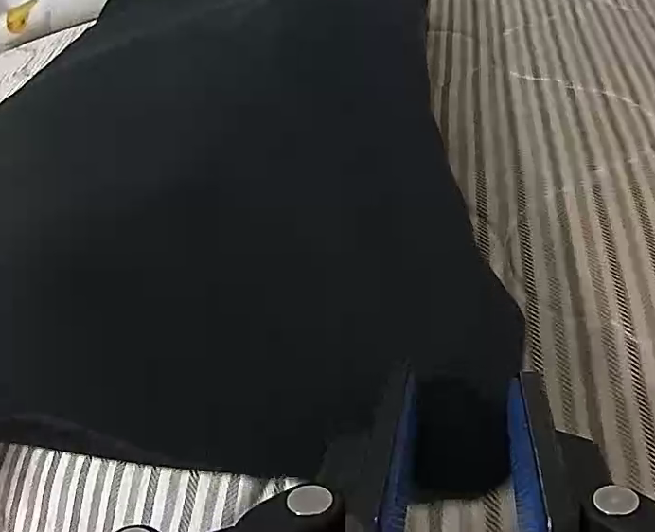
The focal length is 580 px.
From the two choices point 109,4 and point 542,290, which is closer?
point 542,290

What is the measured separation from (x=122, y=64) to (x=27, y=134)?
5.9cm

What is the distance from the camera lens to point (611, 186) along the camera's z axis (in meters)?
0.229

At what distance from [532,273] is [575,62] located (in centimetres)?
15.5

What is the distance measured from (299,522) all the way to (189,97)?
19.6 cm

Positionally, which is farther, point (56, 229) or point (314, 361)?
point (56, 229)

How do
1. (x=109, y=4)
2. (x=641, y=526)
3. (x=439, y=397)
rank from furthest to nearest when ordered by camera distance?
1. (x=109, y=4)
2. (x=439, y=397)
3. (x=641, y=526)

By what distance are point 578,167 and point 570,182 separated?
11 millimetres

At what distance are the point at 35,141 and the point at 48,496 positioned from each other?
0.501 feet

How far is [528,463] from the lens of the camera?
8.9 cm

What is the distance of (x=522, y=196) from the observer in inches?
9.37

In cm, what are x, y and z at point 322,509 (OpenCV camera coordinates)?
(-0.2, 3.4, 7.9)

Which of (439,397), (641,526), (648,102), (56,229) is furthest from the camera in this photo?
(648,102)

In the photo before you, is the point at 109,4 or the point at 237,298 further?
the point at 109,4

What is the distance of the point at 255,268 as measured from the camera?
0.176m

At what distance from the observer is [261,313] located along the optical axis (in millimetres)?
169

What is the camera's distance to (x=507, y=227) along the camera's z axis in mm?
228

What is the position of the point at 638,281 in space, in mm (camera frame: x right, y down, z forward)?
(114, 7, 196)

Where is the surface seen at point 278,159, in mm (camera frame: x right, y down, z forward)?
(-17, -36, 201)

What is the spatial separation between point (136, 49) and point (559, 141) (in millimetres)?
218

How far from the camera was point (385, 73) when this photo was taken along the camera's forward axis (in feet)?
0.739

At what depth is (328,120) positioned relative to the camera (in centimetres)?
21.0

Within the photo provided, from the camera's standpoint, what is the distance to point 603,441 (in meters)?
0.159
